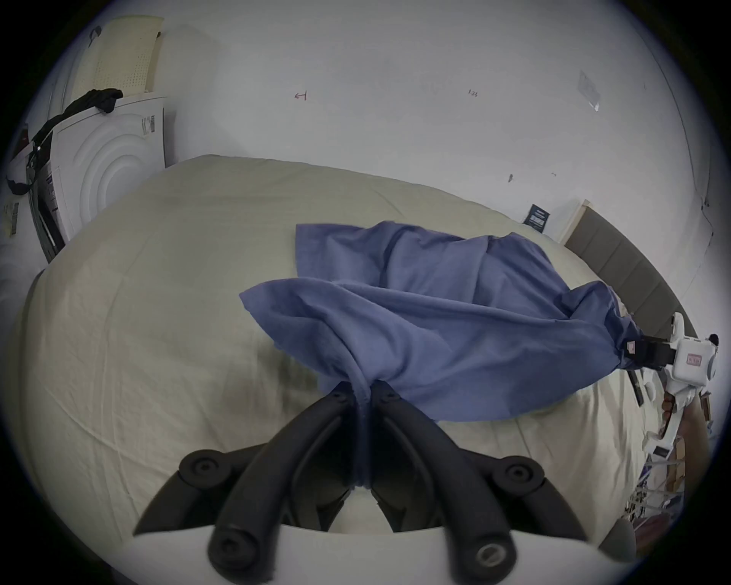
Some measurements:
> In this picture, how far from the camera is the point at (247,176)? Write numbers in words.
forty-six centimetres
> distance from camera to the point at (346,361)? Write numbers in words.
eleven centimetres
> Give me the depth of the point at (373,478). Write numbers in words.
eight centimetres
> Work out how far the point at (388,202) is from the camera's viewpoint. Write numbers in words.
forty-nine centimetres
